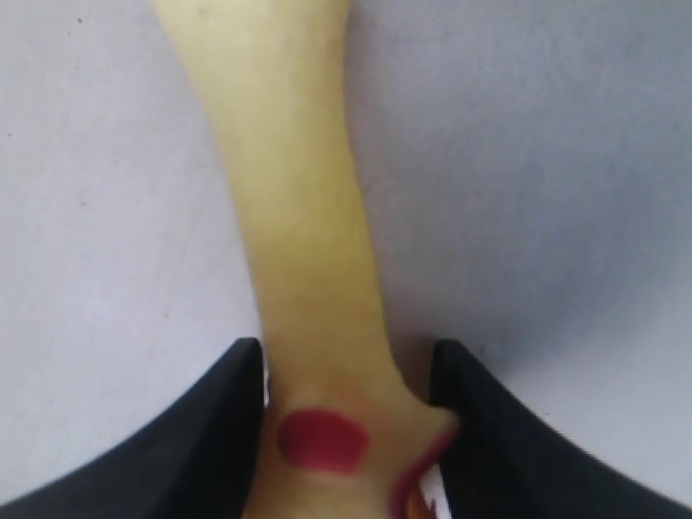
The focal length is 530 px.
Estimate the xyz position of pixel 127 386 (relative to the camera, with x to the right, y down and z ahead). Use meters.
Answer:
(-0.055, 0.038, 0.137)

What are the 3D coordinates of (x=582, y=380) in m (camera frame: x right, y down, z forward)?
(0.053, 0.032, 0.119)

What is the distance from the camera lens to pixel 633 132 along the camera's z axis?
0.377 feet

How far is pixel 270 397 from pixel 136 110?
0.08 m

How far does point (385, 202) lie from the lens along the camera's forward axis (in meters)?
0.12

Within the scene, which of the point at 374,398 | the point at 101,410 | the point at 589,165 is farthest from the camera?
the point at 101,410

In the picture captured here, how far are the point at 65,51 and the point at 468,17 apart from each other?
9.8 centimetres

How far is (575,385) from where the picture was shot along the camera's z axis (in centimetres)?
12.0

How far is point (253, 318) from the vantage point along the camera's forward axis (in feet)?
0.43

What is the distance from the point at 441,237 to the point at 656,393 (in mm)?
57

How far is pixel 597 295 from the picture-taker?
118 millimetres

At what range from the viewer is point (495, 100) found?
119 millimetres

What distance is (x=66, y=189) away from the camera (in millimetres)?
136

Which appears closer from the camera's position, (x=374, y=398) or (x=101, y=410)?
(x=374, y=398)

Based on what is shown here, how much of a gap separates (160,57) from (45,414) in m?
0.10

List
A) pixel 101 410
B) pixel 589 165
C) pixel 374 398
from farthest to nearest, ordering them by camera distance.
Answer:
pixel 101 410 → pixel 589 165 → pixel 374 398

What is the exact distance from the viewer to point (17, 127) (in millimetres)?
137

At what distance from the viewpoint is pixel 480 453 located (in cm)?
8.3

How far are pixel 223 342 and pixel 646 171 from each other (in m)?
0.10

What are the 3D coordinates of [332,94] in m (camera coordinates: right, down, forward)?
(-0.002, -0.028, 0.106)

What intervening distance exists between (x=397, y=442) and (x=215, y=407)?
0.03 meters

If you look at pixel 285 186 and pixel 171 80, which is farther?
pixel 171 80

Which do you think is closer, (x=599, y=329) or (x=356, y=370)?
(x=356, y=370)
